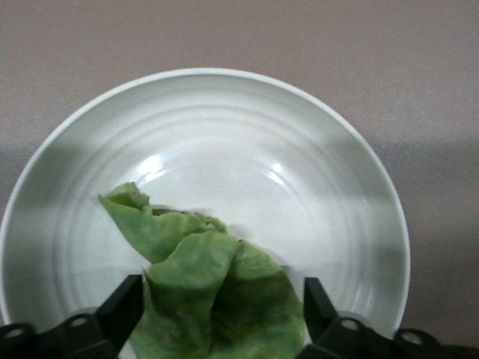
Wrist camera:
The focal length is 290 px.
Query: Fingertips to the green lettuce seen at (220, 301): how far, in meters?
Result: 0.015m.
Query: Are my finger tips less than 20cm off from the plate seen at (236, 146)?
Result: Yes.
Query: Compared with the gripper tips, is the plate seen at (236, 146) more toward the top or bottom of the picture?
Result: Top.
